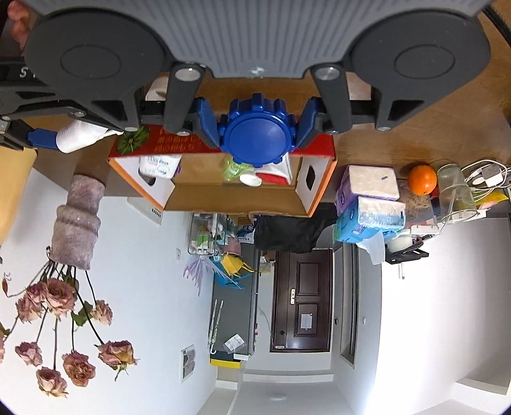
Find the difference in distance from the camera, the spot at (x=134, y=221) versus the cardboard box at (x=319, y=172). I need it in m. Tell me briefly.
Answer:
0.88 meters, approximately.
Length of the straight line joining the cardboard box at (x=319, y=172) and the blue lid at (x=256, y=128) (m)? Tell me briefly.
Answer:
Around 0.23 meters, point to point.
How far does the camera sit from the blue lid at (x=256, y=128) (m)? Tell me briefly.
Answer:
Looks like 0.14 meters.
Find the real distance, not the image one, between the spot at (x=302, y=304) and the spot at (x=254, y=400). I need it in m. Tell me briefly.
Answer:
Straight line: 2.09 meters.
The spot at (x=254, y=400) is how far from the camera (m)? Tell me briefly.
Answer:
Estimated at 2.70 meters.
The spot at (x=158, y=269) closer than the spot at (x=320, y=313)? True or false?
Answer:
true
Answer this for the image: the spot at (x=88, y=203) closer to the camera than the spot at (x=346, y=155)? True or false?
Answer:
false
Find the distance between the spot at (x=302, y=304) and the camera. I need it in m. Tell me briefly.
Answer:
The camera is 4.26 meters from the spot at (x=302, y=304).
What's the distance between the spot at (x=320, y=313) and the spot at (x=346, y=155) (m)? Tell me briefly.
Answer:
It comes to 4.51 meters.
